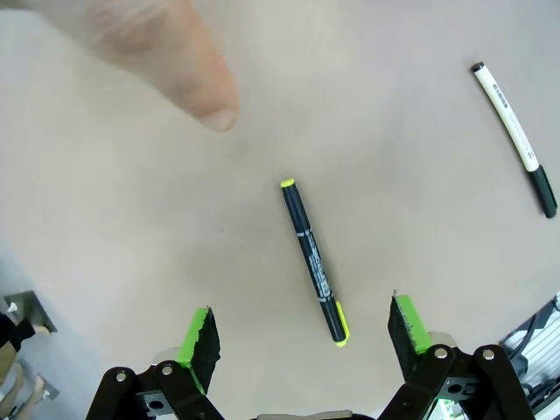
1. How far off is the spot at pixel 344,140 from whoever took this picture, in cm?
~18.9 cm
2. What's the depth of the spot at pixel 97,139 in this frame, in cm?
~19.5 cm
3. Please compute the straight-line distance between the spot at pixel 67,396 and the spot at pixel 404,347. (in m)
~0.425 m
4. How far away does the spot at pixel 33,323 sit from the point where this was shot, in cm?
~26.0 cm
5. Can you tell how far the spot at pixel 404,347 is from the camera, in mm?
~117 mm
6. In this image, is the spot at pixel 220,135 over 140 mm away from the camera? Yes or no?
yes
